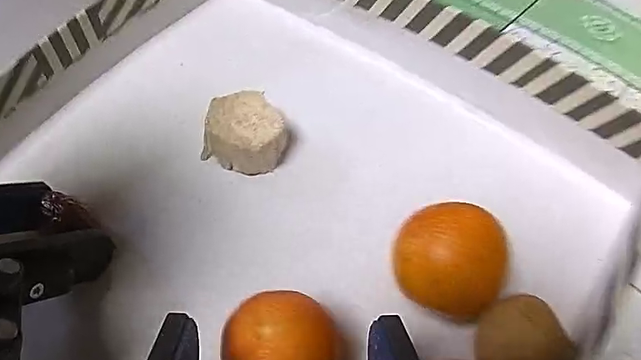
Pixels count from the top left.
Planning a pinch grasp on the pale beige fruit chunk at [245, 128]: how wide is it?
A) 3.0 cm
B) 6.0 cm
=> A
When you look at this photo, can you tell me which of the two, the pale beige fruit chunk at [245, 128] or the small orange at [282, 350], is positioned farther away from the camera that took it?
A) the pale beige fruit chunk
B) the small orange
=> A
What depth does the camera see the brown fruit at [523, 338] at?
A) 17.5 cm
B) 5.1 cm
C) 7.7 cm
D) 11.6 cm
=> D
